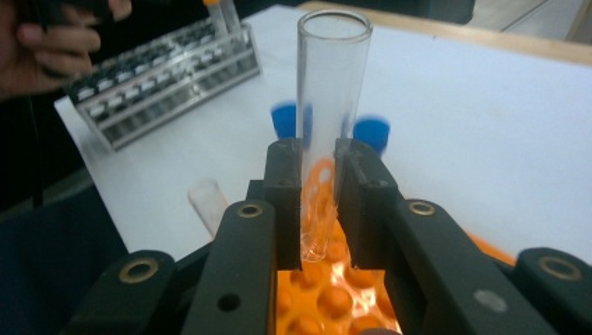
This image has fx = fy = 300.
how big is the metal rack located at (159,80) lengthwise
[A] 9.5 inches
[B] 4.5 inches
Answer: [A]
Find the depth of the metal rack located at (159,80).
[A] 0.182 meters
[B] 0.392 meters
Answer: [B]
